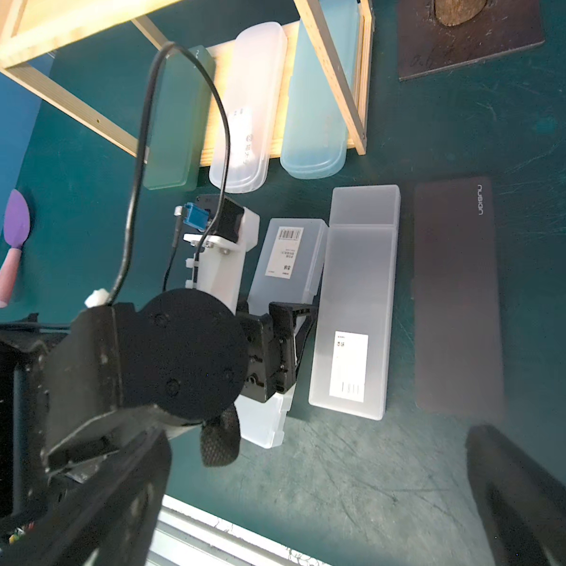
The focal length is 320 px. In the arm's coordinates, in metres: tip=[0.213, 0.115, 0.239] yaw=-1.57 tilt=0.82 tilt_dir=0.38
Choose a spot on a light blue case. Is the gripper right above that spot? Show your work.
Light blue case: at (315, 137)
Going straight down, the gripper lands at: (400, 401)
Gap right in the picture: about -0.069 m
Gap up in the picture: about 0.258 m
Picture right, in the arm's axes = (cos(yaw), sin(yaw)) = (cos(-1.57), sin(-1.57)) = (0.001, -1.000)
Picture up, in the arm's axes = (-sin(yaw), cos(yaw)) = (1.000, 0.001)
Move = gap right * picture right + gap up * picture up = -0.069 * (0.001, -1.000) + 0.258 * (1.000, 0.001) = (0.258, 0.069) m
Target = tip + move = (0.213, 0.115) + (0.258, 0.069) = (0.471, 0.184) m
Length of the move = sqrt(0.258^2 + 0.069^2) = 0.267 m
Lined up (within 0.02 m)? 0.267 >= 0.02, so no
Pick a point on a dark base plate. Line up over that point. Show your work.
Dark base plate: at (505, 28)
Going straight down, the gripper lands at: (400, 401)
Gap right in the picture: about 0.135 m
Gap up in the picture: about 0.355 m
Picture right, in the arm's axes = (cos(yaw), sin(yaw)) = (cos(-1.57), sin(-1.57)) = (0.001, -1.000)
Picture up, in the arm's axes = (-sin(yaw), cos(yaw)) = (1.000, 0.001)
Move = gap right * picture right + gap up * picture up = 0.135 * (0.001, -1.000) + 0.355 * (1.000, 0.001) = (0.355, -0.135) m
Target = tip + move = (0.213, 0.115) + (0.355, -0.135) = (0.568, -0.020) m
Length of the move = sqrt(0.355^2 + (-0.135)^2) = 0.380 m
Lined up to begin with (within 0.02 m)? 0.380 >= 0.02, so no
